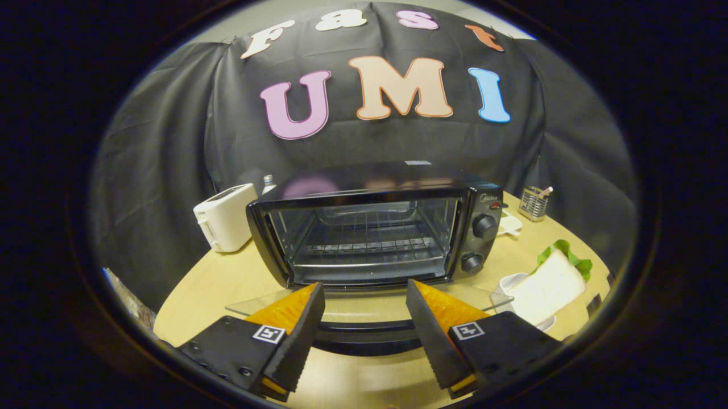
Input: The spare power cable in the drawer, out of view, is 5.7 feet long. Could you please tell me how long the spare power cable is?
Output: 5.7 feet.
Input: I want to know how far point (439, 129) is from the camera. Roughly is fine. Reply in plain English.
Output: 59 cm or so.
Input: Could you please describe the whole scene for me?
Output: A black toaster oven sits on a light wooden table, with a white toaster to its left and bread with green leaves to its right. Behind the table hangs a dark cloth with colourful letters on it, and two gripper fingers reach in from the bottom of the view.
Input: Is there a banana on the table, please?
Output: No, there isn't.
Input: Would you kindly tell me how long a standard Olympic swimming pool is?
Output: 50 metres.
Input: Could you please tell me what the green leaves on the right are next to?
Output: A slice of white bread.
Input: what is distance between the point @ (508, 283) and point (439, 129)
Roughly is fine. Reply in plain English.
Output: They're about 61 cm apart.
